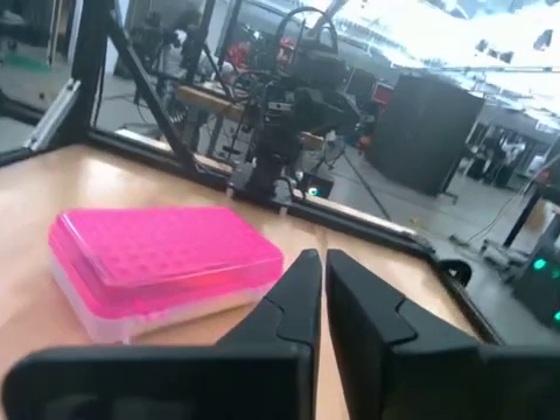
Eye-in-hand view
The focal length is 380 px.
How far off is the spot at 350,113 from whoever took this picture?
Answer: Approximately 0.52 m
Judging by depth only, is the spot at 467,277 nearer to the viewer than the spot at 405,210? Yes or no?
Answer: Yes
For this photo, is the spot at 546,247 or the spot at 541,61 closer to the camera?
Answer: The spot at 546,247
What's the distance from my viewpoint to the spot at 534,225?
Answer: Approximately 4.01 m
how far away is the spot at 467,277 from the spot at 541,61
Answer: Approximately 5.17 m
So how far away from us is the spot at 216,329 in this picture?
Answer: Approximately 0.37 m
